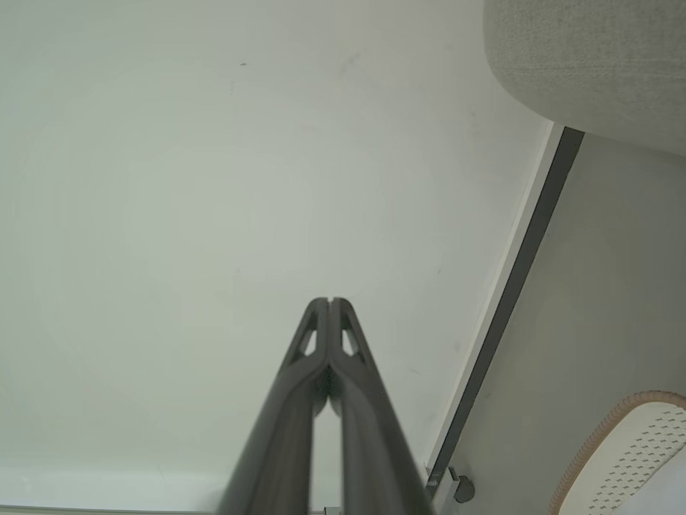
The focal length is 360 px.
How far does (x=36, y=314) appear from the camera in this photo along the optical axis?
2.312 ft

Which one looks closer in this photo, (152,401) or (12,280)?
(12,280)

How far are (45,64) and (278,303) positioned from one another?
544 mm

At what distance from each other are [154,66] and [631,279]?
788mm

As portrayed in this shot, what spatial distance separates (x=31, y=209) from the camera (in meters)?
0.61

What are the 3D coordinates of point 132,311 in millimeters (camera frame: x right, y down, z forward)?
(-443, 113, 727)

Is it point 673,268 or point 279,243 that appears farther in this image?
point 279,243

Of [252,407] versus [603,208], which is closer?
[603,208]

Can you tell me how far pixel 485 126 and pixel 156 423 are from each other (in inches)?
39.63

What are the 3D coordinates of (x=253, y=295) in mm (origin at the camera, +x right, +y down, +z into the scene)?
(-190, 78, 738)

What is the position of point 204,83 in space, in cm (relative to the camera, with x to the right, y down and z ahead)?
(-21.5, -26.8, 56.2)

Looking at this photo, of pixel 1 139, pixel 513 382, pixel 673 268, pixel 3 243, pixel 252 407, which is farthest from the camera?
pixel 252 407

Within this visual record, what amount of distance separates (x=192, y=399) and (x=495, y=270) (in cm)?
77.2

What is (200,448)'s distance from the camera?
93.2 cm

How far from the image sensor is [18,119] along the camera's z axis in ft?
1.81

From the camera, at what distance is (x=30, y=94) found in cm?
53.9

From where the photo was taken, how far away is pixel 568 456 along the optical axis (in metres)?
0.61

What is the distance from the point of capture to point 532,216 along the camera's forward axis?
2.310 ft

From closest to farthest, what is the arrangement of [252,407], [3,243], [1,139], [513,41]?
[513,41] → [1,139] → [3,243] → [252,407]

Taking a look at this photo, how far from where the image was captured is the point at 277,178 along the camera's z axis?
0.64m

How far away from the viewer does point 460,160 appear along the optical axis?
656 mm

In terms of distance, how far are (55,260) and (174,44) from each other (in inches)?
17.94

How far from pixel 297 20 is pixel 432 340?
675 millimetres
